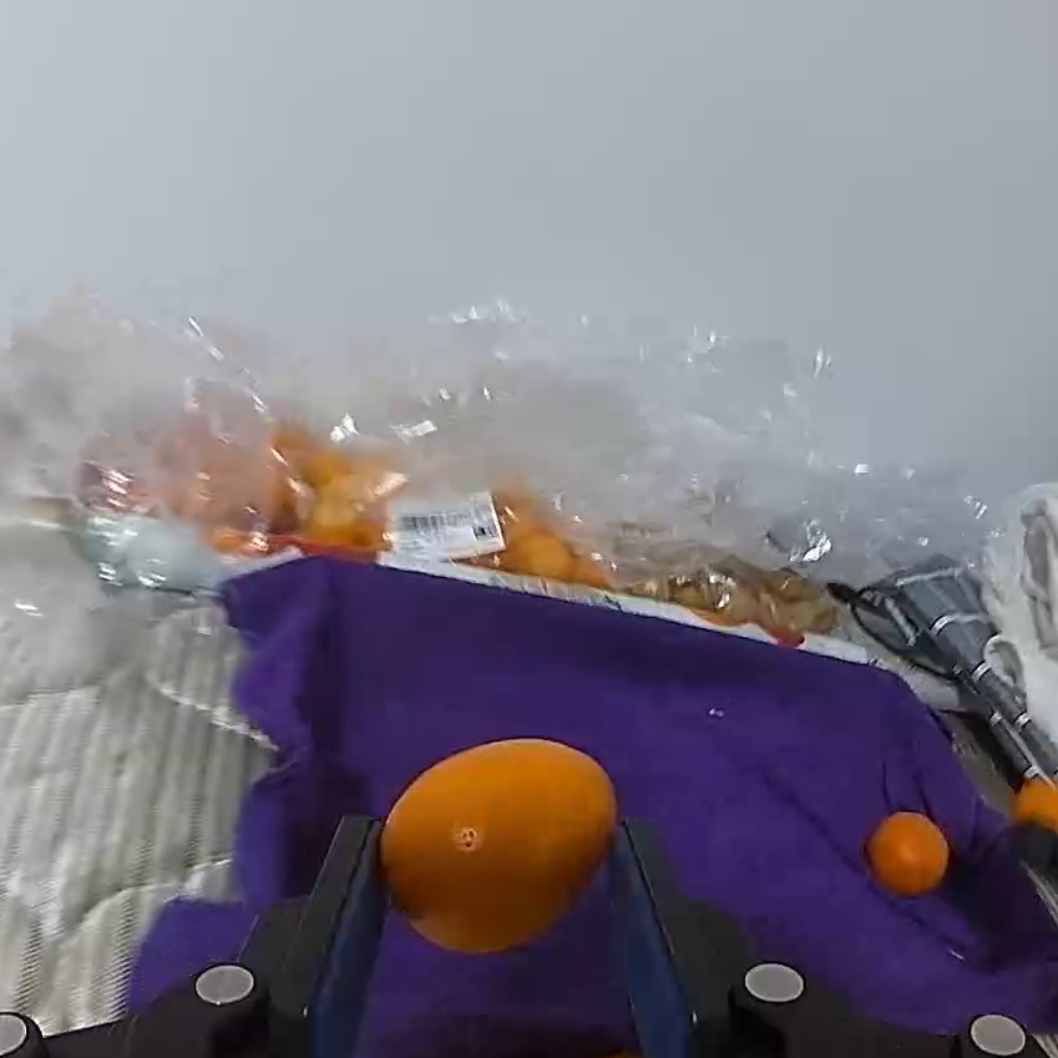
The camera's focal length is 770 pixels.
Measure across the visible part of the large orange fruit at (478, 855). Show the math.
Real span ≈ 3.7 cm
Opposite edges: (413, 921), (582, 752)
Span in pixels = √((582 − 413)² + (921 − 752)²) = 239 px
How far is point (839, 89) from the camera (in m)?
0.367
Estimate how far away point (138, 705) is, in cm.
27.7
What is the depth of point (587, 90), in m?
0.358
